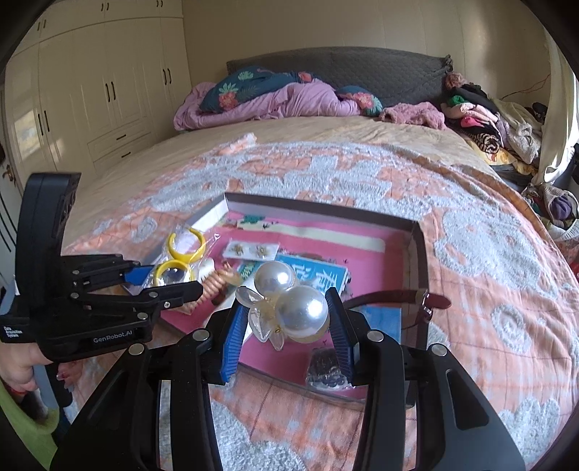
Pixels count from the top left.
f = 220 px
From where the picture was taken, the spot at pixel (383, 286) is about 9in away.
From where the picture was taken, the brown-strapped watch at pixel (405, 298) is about 5in away.
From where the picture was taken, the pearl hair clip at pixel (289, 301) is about 4in away.
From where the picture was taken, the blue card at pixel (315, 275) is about 10in away.
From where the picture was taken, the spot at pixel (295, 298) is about 4in away.
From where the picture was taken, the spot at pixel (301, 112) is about 49in away.
